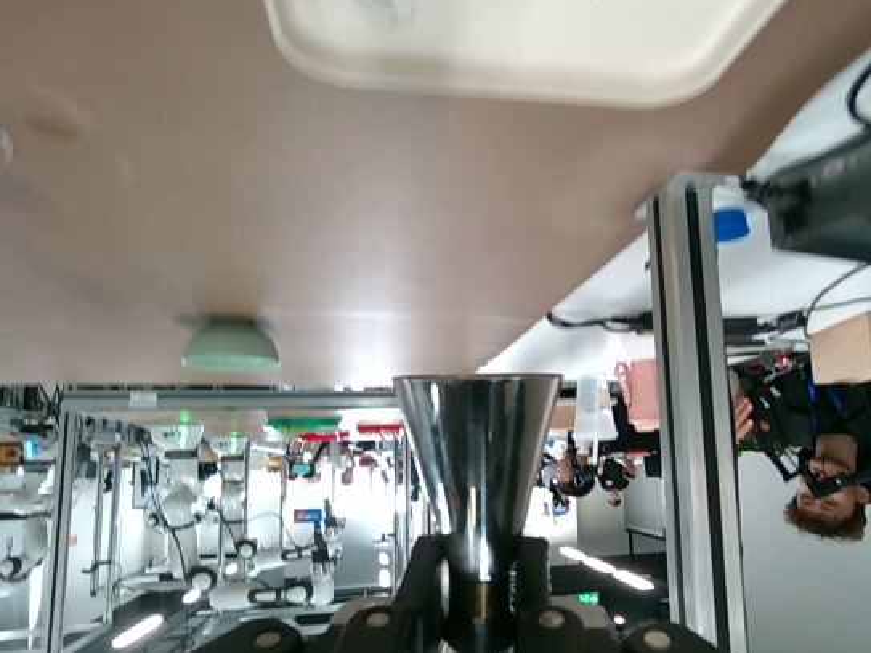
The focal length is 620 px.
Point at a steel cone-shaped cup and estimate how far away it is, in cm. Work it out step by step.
Pixel: (475, 427)
Edge pixels: (477, 377), (482, 581)
Span in pixels = √((482 - 477)² + (581 - 377)²) = 204 px
Actual span ≈ 4.7 cm
Distance = focal length × actual span / span in pixels = 620 × 4.7 / 204 = 14.3 cm
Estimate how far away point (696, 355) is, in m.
0.451
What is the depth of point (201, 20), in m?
0.291
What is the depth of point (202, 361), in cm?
89.2
